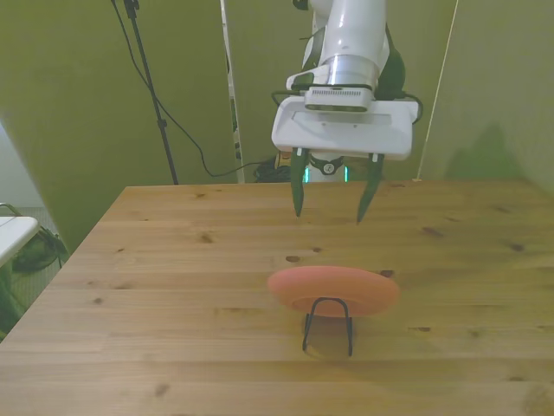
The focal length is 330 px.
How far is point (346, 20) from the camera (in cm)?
46.5
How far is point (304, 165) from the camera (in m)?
0.49
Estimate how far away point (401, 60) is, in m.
0.57
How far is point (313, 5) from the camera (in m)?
0.69
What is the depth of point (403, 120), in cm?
44.8
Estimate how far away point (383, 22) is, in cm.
47.3
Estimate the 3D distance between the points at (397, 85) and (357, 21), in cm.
14.9
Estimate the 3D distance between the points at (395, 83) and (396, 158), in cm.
16.9
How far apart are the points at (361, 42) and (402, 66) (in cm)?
13.9
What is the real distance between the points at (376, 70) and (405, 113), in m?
0.08
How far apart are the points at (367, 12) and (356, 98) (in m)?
0.12
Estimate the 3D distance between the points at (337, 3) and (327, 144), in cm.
20.7
